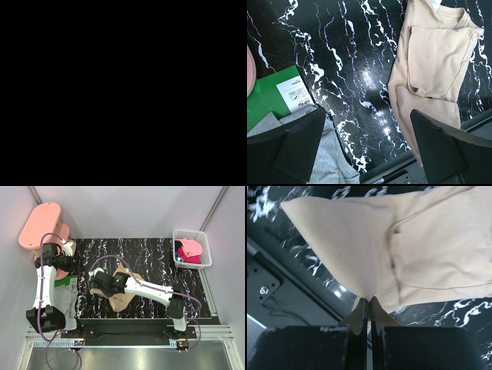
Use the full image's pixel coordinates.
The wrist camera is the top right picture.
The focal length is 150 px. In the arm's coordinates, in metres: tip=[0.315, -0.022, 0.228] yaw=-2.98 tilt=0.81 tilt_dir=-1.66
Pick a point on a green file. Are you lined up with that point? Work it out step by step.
Green file: pixel (266, 99)
Where the gripper would land, going straight down: (345, 93)
Error right in the image ≈ -0.168 m
Error up in the image ≈ -0.012 m
Image right, in the arm's axes = (cos(yaw), sin(yaw)) = (cos(-2.98), sin(-2.98)) = (-0.987, -0.161)
Image up, in the arm's axes = (-sin(yaw), cos(yaw)) = (0.161, -0.987)
Move = error right · image right + error up · image up = -0.168 · (-0.987, -0.161) + (-0.012) · (0.161, -0.987) = (0.164, 0.039) m
New position = tip + move = (0.315, -0.022) + (0.164, 0.039) = (0.479, 0.017) m
Distance to move = √(0.164² + 0.039²) = 0.169 m
Lined up (within 0.02 m)? 0.169 ≥ 0.02, so no
